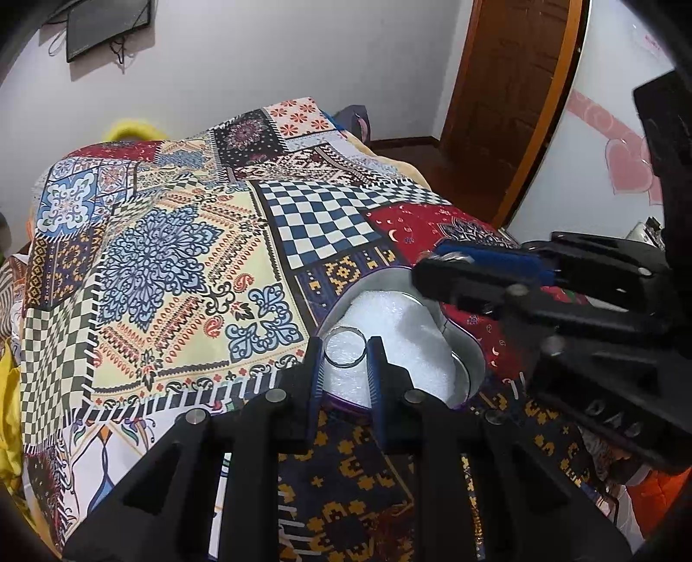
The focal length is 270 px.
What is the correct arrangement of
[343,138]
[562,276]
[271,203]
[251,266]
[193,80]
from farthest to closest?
[193,80] > [343,138] > [271,203] > [251,266] > [562,276]

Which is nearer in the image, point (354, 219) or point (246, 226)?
point (246, 226)

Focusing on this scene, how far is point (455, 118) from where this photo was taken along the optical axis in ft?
5.27

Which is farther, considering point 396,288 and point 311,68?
point 311,68

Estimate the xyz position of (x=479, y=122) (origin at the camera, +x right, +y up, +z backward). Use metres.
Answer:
(0.925, 1.090, -1.452)

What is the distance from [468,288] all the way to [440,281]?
15mm

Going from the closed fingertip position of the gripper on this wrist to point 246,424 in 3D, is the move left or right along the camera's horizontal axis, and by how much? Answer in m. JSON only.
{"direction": "left", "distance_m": 0.028}

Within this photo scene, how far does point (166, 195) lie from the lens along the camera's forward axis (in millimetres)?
233

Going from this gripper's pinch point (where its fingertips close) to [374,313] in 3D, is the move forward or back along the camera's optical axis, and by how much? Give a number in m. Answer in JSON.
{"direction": "forward", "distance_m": 0.029}

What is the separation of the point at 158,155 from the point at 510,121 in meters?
1.83

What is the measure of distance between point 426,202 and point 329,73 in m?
1.28

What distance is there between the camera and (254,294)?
0.612 feet

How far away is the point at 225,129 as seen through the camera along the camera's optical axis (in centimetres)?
51.5

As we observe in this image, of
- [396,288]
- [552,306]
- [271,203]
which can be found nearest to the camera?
[552,306]

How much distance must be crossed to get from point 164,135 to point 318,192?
1.15 m

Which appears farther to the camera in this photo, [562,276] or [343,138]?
[343,138]

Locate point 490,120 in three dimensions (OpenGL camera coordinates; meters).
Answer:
(0.968, 1.069, -1.373)

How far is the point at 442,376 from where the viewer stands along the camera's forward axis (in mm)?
131

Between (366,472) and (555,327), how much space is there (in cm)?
12.2

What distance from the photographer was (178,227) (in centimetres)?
20.0

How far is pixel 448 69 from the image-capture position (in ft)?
4.58

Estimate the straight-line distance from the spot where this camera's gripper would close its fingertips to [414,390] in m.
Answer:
0.06

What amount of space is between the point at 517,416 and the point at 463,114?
203.9cm

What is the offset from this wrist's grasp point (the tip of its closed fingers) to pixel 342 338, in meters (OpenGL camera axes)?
(-0.002, 0.003, -0.011)

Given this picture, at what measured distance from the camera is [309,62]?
39.24 inches

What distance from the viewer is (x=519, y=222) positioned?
101.5 centimetres

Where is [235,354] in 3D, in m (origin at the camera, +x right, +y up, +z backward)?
(-0.073, -0.049, -0.158)
